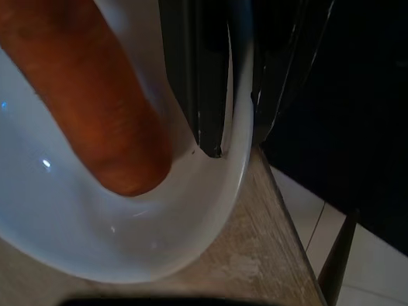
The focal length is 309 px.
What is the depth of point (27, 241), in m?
0.14
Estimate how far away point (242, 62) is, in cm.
6.7
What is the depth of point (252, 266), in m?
0.20
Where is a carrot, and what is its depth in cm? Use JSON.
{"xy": [99, 99], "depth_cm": 11.6}
